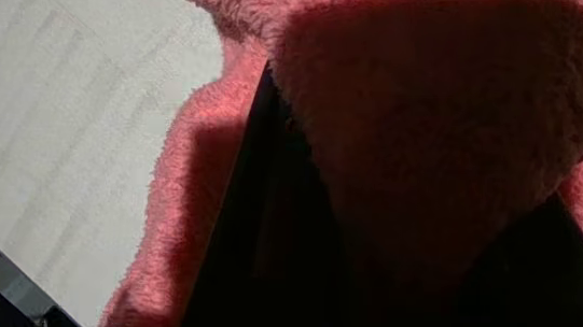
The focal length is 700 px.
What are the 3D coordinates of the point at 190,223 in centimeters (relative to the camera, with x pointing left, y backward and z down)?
(1.7, -12.0, 1.0)

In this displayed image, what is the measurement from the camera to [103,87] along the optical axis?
8.18 inches

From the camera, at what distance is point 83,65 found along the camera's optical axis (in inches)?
8.21

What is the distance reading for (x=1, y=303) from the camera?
39.0 cm

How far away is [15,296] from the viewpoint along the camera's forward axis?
388mm

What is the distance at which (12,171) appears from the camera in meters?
0.217

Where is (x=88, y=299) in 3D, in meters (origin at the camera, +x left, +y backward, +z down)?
(0.061, -0.219, 0.041)

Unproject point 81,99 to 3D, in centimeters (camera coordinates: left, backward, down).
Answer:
(6.3, -20.9, -1.9)

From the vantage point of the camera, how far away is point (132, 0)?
205 millimetres

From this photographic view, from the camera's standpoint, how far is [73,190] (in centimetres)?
21.4

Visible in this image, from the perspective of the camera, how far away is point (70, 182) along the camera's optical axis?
0.214 meters

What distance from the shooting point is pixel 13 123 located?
0.702 ft
